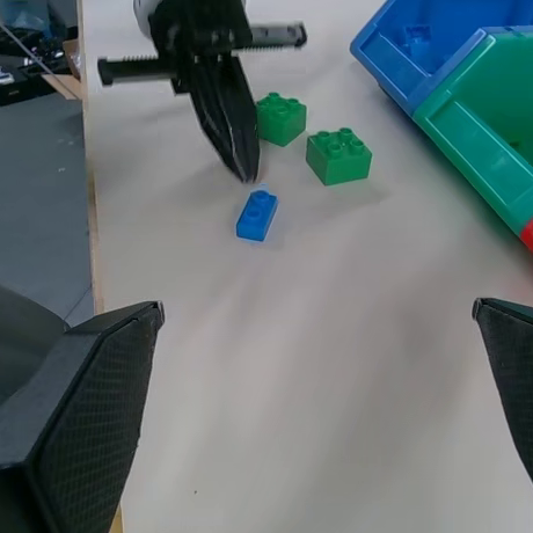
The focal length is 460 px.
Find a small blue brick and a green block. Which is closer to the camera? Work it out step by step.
Small blue brick: pixel (257, 213), depth ≈ 24.9 cm
Green block: pixel (337, 157), depth ≈ 27.9 cm
Comparison: 24.9 < 27.9
Closer: small blue brick
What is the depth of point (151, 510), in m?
0.153
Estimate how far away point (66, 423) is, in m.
0.061
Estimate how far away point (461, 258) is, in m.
0.246
